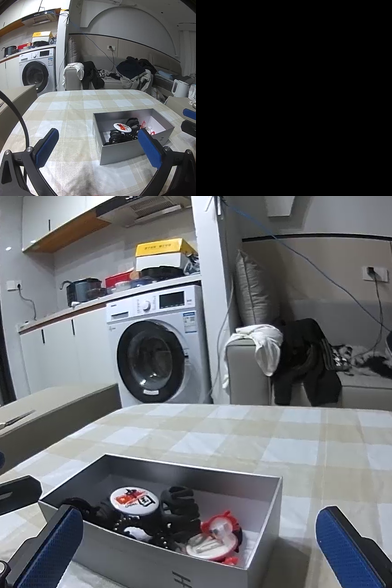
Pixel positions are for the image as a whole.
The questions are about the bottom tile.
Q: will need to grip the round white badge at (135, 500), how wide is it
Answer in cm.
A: ~4.4 cm
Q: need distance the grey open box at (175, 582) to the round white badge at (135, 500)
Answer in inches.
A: ~3.7 in
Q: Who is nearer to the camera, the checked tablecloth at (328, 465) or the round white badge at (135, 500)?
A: The round white badge
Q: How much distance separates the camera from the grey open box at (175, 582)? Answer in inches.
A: ~6.2 in
